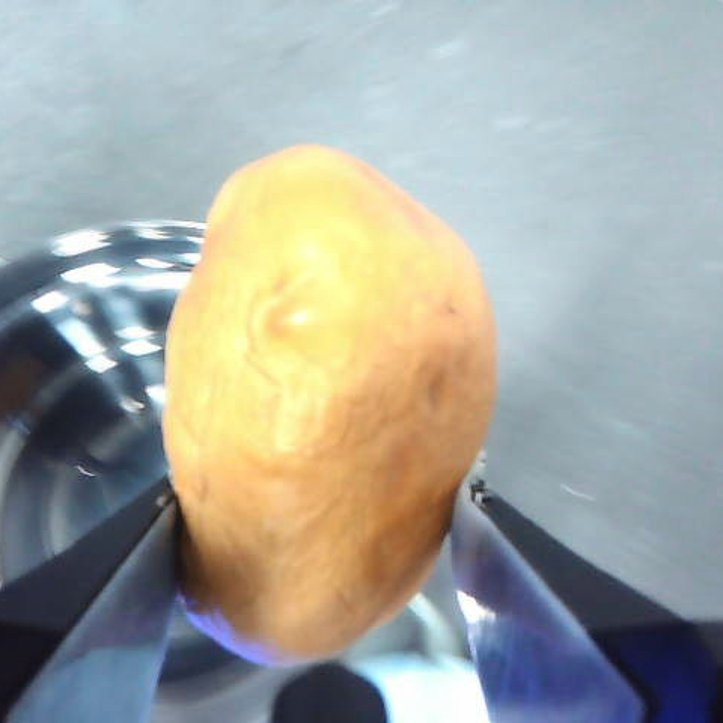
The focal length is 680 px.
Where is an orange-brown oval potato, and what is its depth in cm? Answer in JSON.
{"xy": [332, 335], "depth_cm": 9.5}
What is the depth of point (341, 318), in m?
0.096
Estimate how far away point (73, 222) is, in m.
0.474
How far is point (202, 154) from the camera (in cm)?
49.4
